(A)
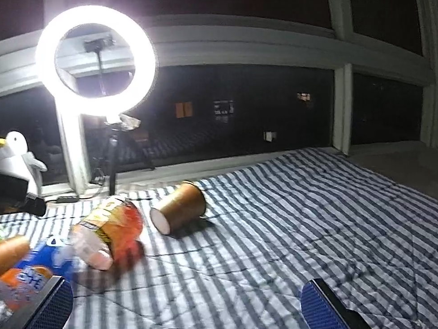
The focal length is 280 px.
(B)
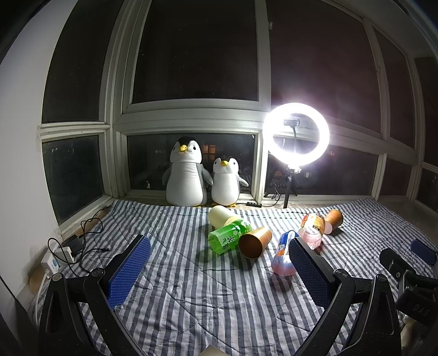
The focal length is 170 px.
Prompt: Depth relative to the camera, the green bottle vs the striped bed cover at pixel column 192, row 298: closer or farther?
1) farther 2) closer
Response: 1) farther

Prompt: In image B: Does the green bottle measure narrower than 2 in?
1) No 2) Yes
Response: 1) No

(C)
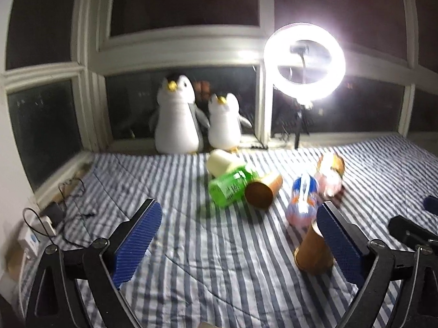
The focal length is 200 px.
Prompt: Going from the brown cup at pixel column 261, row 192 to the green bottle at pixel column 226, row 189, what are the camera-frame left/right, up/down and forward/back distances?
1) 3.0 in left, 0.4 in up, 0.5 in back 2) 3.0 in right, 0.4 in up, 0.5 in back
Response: 1) 3.0 in left, 0.4 in up, 0.5 in back

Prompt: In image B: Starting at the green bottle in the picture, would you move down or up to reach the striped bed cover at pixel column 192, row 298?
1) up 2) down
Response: 2) down

